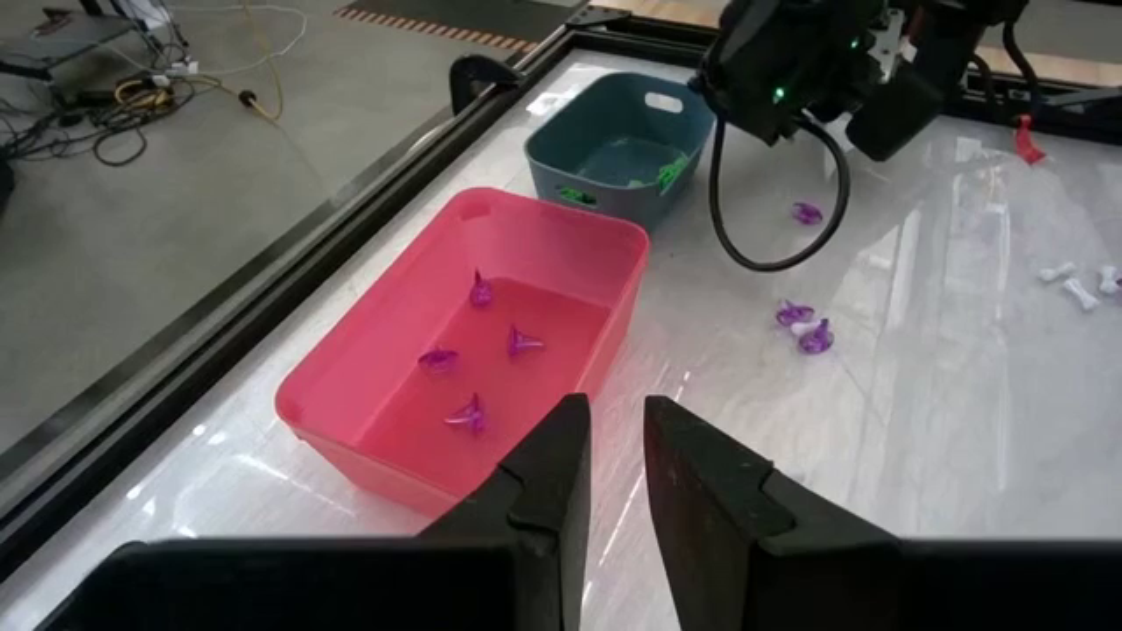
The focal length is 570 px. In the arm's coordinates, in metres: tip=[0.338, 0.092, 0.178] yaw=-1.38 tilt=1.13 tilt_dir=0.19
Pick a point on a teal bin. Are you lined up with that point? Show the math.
Teal bin: at (614, 151)
Where the gripper would land, going straight down: below the picture
Gap right in the picture ≈ 0.030 m
Gap up in the picture ≈ 0.381 m
Picture right, in the arm's axes = (cos(yaw), sin(yaw)) = (cos(-1.38), sin(-1.38)) = (0.190, -0.982)
Picture up, in the arm's axes = (-sin(yaw), cos(yaw)) = (0.982, 0.190)
Move = gap right × picture right + gap up × picture up = 0.030 × (0.190, -0.982) + 0.381 × (0.982, 0.190) = (0.380, 0.043) m
Goal = tip + move = (0.338, 0.092) + (0.380, 0.043) = (0.718, 0.135) m
Length of the move = √(0.380² + 0.043²) = 0.382 m
Lined up (within 0.02 m)? 0.382 ≥ 0.02, so no
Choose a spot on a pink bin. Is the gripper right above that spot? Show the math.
Pink bin: at (363, 404)
Where the gripper would land, going straight down: below the picture
Gap right in the picture ≈ -0.122 m
Gap up in the picture ≈ 0.121 m
Picture right, in the arm's axes = (cos(yaw), sin(yaw)) = (cos(-1.38), sin(-1.38)) = (0.190, -0.982)
Picture up, in the arm's axes = (-sin(yaw), cos(yaw)) = (0.982, 0.190)
Move = gap right × picture right + gap up × picture up = -0.122 × (0.190, -0.982) + 0.121 × (0.982, 0.190) = (0.096, 0.143) m
Goal = tip + move = (0.338, 0.092) + (0.096, 0.143) = (0.434, 0.235) m
Length of the move = √(0.096² + 0.143²) = 0.172 m
Lined up (within 0.02 m)? 0.172 ≥ 0.02, so no
